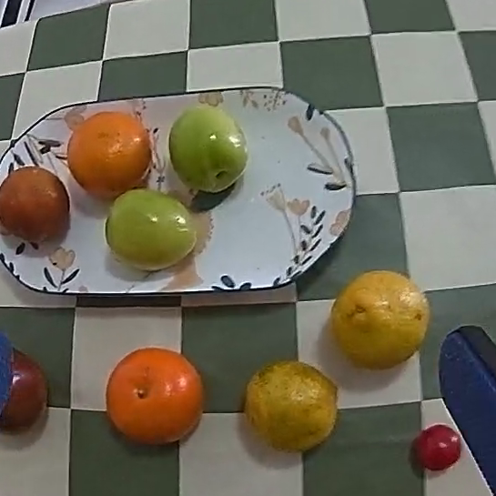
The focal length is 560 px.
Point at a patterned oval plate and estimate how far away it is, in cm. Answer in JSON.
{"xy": [301, 194], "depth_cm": 40.1}
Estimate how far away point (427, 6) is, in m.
0.472
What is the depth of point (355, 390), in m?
0.342
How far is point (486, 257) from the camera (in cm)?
36.6
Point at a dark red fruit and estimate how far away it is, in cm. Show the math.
Pixel: (33, 203)
Edges: (18, 238), (49, 171)
Size in the image = √((49 - 18)² + (238 - 171)²) = 74 px
Physical size ≈ 5.3 cm
Depth = focal length × physical size / size in the image = 560 × 5.3 / 74 = 40.1 cm
